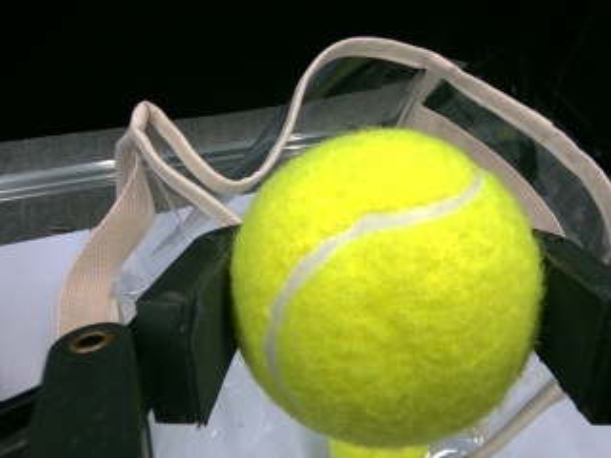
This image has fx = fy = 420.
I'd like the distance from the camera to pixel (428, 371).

It's 6.6 cm away.

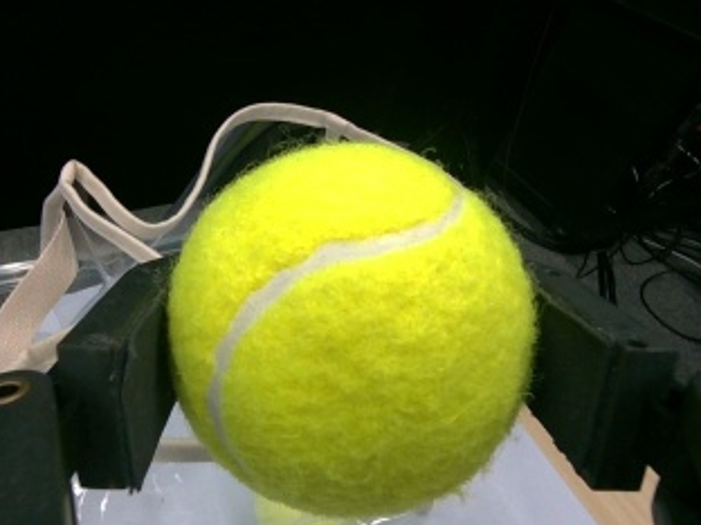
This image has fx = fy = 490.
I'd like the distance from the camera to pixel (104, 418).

It's 6.5 cm away.

